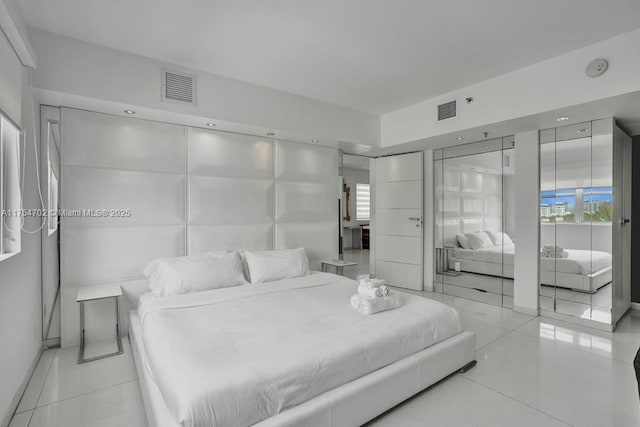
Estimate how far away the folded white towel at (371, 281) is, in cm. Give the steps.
Endpoints: (357, 280), (385, 283)
Real size ≈ 23.5 cm
Apparent size = √((385 - 357)² + (283 - 280)²) = 28 px
Focal length ≈ 320 px
Distance from the camera = focal length × real size / apparent size = 320 × 23.5 / 28 = 268.6 cm
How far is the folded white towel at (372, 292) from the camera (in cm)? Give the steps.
Endpoints: (357, 292), (382, 292)
Real size ≈ 20.7 cm
Apparent size = 382 - 357 = 25 px
Distance from the camera = focal length × real size / apparent size = 320 × 20.7 / 25 = 265.0 cm
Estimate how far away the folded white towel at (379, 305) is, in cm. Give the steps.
Endpoints: (350, 304), (401, 303)
Real size ≈ 40.2 cm
Apparent size = √((401 - 350)² + (304 - 303)²) = 51 px
Distance from the camera = focal length × real size / apparent size = 320 × 40.2 / 51 = 252.2 cm
